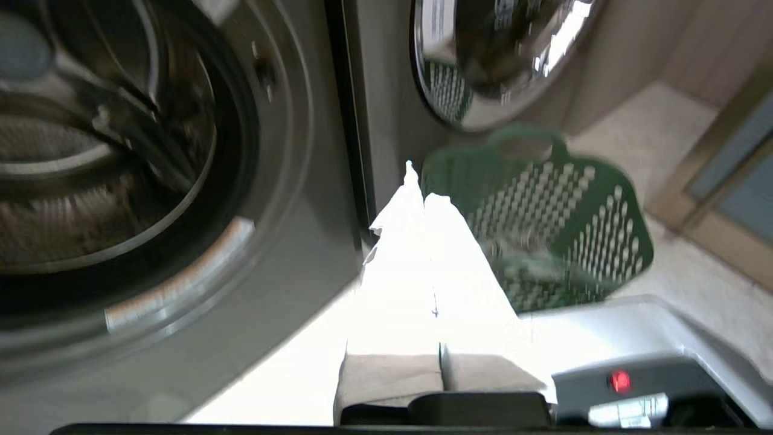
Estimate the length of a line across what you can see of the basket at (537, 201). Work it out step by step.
Physical size ≈ 34.6 cm
Opposite edges: (488, 138), (609, 293)
Size in the image = √((609 − 488)² + (293 − 138)²) = 197 px
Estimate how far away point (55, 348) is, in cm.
52.3
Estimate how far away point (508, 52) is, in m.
0.703
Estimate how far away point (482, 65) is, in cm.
67.6
